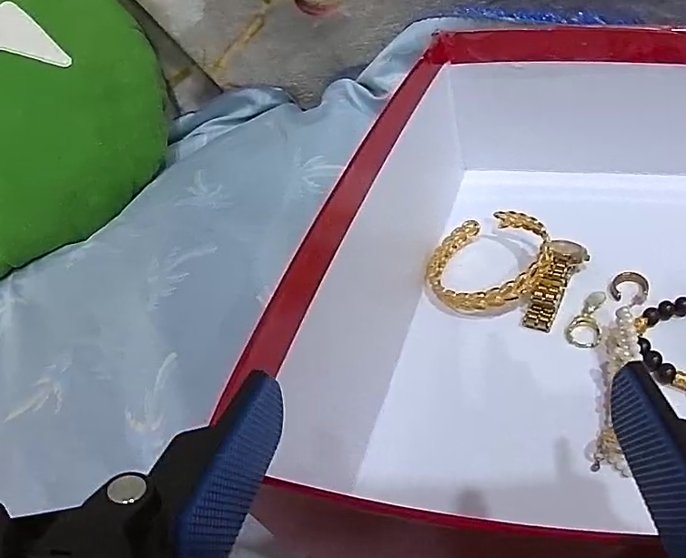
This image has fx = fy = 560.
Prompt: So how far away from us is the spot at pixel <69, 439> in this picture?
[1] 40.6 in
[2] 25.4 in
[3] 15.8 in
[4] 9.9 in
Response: [4] 9.9 in

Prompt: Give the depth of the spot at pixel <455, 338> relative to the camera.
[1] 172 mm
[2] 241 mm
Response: [2] 241 mm

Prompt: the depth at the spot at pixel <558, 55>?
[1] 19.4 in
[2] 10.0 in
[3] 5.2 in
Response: [2] 10.0 in

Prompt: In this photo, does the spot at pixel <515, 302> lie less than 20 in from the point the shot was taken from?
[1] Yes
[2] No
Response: [1] Yes

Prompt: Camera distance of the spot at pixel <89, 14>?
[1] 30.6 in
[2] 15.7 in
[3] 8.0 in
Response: [2] 15.7 in

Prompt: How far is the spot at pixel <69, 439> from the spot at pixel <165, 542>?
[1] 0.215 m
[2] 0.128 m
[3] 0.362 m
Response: [1] 0.215 m

